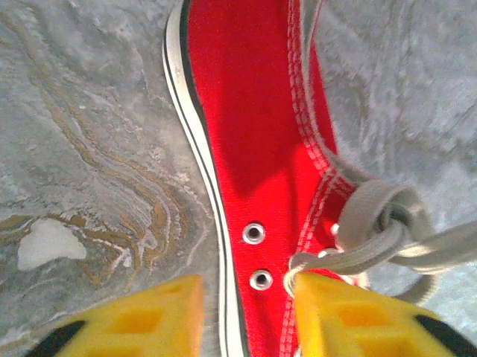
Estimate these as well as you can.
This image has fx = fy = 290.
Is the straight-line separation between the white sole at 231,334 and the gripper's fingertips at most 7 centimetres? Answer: Yep
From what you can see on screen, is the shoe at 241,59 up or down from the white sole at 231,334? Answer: Up
